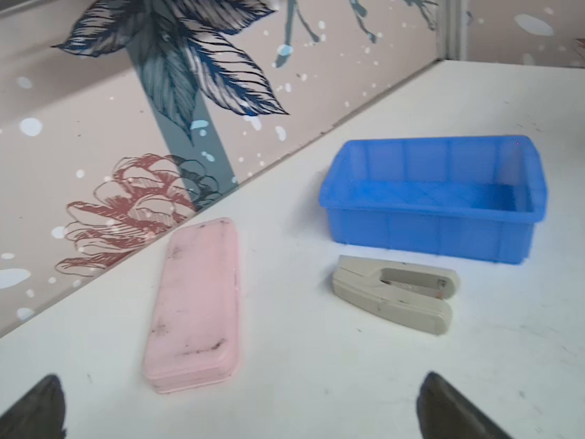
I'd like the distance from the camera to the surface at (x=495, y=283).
approximately 359 millimetres
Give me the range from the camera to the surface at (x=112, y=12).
approximately 415 millimetres
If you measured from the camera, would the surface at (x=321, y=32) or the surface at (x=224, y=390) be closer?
the surface at (x=224, y=390)
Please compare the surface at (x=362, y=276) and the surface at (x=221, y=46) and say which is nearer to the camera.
the surface at (x=362, y=276)
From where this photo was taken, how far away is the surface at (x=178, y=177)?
approximately 549 millimetres
